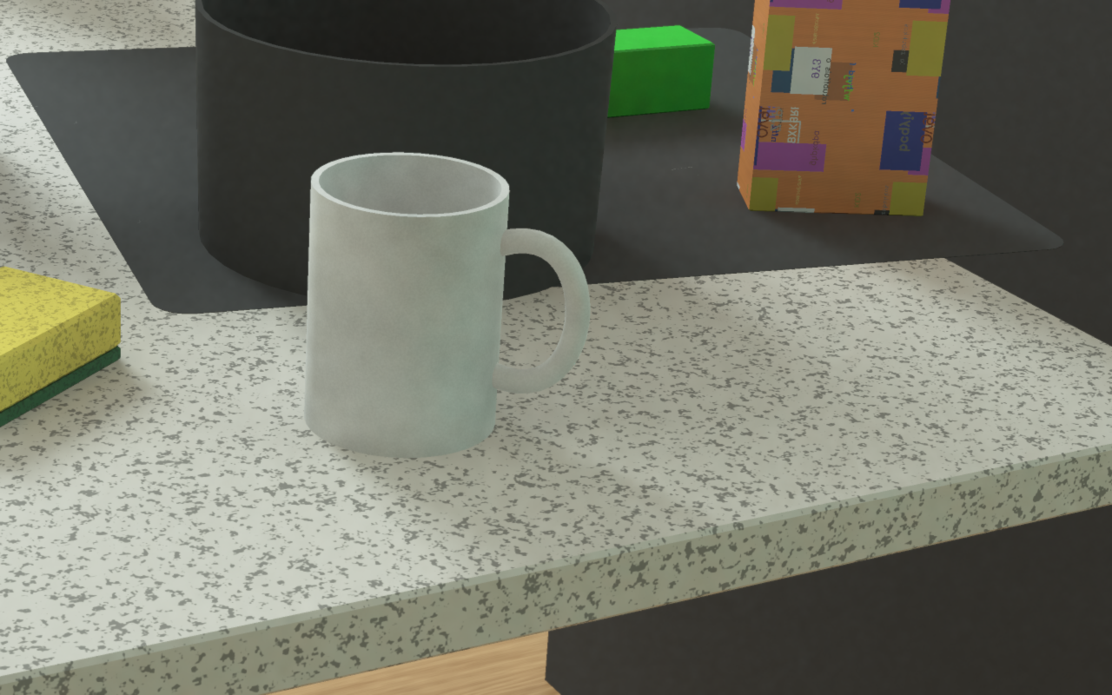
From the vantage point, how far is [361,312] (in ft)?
3.208

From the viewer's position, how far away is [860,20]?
1.271 metres

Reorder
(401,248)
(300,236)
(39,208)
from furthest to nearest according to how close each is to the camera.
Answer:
1. (39,208)
2. (300,236)
3. (401,248)

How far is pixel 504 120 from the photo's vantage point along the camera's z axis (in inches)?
44.31

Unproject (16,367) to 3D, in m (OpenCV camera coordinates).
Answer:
(-0.215, 0.008, 0.999)

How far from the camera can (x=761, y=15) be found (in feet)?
4.213

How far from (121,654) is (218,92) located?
38.1 cm

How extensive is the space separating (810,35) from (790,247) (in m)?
0.109

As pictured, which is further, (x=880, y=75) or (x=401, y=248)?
(x=880, y=75)

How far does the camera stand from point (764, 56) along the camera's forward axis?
4.180ft

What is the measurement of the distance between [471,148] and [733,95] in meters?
0.409

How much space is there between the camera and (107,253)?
46.78 inches

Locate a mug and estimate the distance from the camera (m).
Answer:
[419, 304], 0.974 m

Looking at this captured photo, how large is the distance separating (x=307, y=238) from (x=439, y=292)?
0.183m

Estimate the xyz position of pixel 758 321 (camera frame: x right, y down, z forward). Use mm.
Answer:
(94, -12, 1162)

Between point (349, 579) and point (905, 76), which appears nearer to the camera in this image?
point (349, 579)

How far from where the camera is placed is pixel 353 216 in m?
0.966

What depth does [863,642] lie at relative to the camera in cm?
193.4
